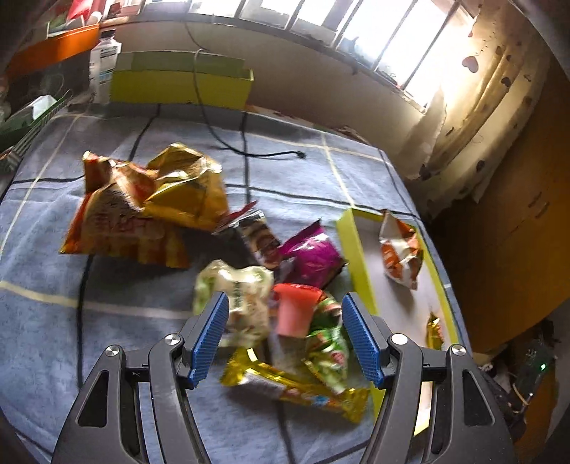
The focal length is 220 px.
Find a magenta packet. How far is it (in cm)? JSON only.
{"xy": [319, 263], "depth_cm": 21.0}
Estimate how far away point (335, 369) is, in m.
0.149
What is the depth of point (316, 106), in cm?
54.8
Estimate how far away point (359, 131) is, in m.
0.627
